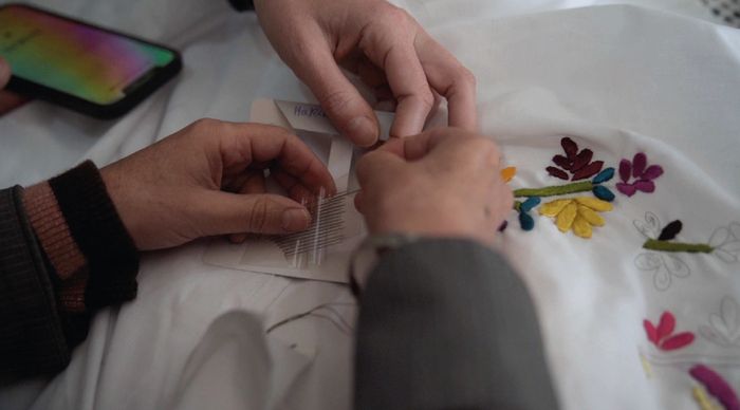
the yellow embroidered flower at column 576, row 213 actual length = 42 mm.
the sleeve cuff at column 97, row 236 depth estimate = 418 mm.
